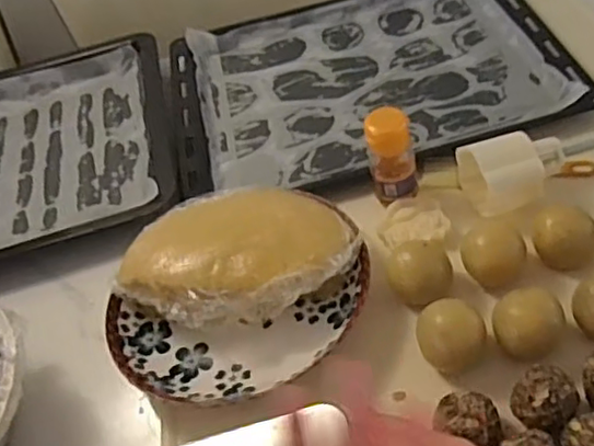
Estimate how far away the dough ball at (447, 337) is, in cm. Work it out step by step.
Edges: (451, 297), (451, 376)
Actual size: about 5.4 cm
Apparent size = 376 - 297 = 79 px
Focal length: about 670 px
Depth = focal length * actual size / apparent size = 670 * 5.4 / 79 = 45.8 cm
